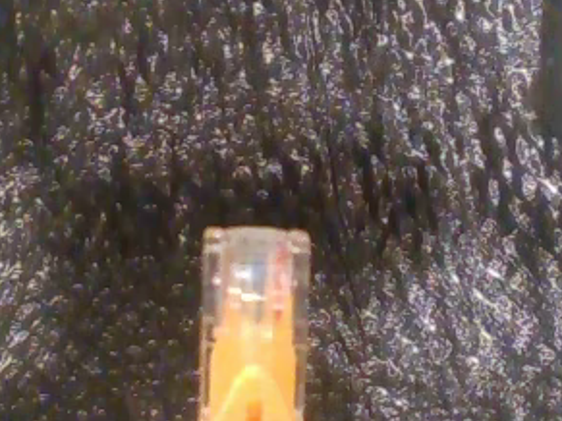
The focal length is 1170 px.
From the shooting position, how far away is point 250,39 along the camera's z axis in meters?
0.401

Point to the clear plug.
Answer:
(255, 269)

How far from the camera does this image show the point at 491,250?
0.394 metres

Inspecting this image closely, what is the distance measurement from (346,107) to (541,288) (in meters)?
0.089

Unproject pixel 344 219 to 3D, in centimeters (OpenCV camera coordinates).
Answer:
(2.1, 0.3, 39.4)

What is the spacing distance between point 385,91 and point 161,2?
3.22 inches

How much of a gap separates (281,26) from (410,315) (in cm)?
10.7

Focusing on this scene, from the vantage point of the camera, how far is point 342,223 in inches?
15.50

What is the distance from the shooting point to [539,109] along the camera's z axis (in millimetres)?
399

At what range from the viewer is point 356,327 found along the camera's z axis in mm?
388

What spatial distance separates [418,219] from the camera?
39.5cm

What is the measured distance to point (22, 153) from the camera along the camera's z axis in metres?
0.392

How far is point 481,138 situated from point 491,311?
0.193 ft

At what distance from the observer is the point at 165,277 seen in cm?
38.8

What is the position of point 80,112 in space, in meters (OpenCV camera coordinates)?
(-0.067, -0.033, 0.395)
